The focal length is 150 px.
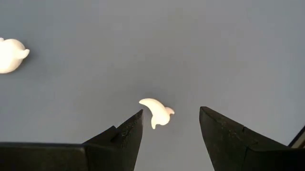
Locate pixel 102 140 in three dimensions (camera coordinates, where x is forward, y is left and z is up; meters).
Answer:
(0.061, 0.020, -0.021)

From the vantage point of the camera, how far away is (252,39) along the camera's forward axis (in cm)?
16.2

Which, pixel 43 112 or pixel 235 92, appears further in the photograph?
pixel 235 92

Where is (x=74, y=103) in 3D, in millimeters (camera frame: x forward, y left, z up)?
(141, 73, -15)

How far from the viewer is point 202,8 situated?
0.15 metres

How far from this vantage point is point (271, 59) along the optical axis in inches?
6.69

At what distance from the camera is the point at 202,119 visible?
97 millimetres

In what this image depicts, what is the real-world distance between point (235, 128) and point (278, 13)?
16.5 centimetres

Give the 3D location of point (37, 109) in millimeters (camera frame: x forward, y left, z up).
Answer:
(136, 104, -20)

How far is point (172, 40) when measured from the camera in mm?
148

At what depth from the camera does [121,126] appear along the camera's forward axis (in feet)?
0.24

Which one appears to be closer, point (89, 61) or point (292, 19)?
point (89, 61)

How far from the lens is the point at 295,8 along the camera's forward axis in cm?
16.6

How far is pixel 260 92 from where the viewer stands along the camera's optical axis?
0.17 m

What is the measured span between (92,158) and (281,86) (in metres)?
0.21

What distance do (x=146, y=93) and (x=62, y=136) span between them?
3.49 inches

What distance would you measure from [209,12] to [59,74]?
0.15 metres

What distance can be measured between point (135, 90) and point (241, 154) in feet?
0.34

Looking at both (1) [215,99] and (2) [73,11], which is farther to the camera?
(1) [215,99]

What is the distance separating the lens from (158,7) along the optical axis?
0.466ft

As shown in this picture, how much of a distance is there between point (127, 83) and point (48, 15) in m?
0.09
